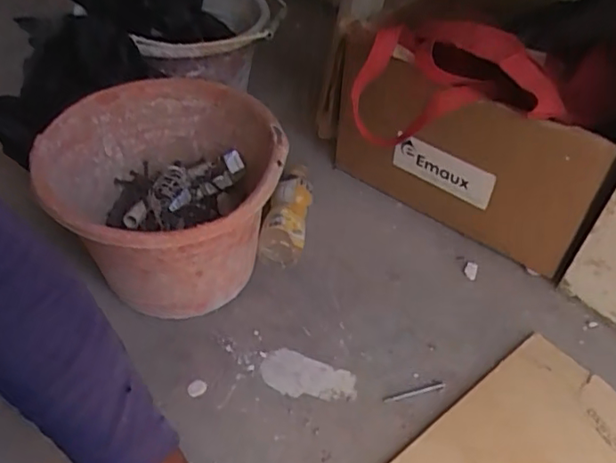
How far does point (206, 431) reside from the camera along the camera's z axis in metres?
0.610

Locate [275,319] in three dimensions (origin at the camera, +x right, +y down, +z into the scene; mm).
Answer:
(-40, 108, 712)

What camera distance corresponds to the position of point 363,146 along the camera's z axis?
0.813 m

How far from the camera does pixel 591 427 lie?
2.047ft

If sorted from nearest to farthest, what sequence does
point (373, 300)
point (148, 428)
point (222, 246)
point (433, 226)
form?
point (148, 428)
point (222, 246)
point (373, 300)
point (433, 226)

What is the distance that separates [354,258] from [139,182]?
305 millimetres

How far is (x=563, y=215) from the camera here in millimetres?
712

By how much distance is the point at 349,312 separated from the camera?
73.2 cm

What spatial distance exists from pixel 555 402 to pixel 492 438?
0.094 m

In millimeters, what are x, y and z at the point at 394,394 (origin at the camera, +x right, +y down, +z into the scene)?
(97, 183, 647)

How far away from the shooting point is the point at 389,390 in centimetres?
65.1

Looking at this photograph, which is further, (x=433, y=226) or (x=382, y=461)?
(x=433, y=226)

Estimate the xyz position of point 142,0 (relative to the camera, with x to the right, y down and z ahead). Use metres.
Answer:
(-0.226, -0.316, 0.790)

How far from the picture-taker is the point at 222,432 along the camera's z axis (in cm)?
61.0

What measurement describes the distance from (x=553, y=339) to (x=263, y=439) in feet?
1.214

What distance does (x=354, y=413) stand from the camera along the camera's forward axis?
632mm

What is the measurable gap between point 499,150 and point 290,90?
0.376 m

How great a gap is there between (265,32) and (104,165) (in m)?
0.277

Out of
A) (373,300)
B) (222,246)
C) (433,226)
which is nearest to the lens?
(222,246)

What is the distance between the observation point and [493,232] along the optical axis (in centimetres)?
79.1

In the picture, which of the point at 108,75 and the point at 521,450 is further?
the point at 108,75

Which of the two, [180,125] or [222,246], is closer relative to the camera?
[222,246]

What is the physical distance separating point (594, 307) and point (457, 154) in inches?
10.14
